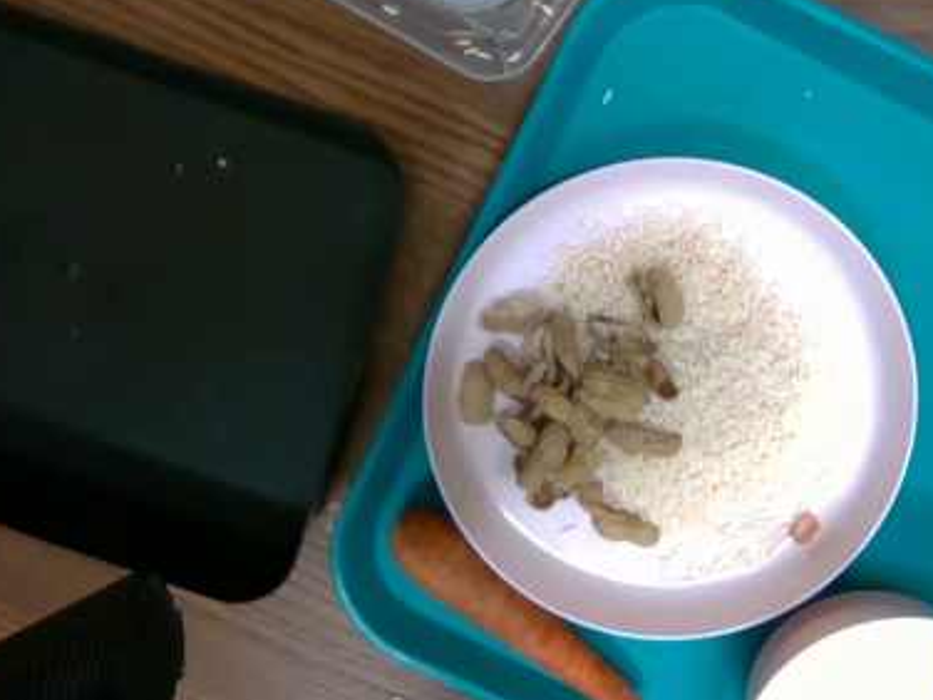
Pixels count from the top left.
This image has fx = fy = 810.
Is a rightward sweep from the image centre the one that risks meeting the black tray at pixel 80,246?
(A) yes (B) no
B
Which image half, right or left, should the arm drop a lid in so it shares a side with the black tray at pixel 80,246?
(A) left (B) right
A
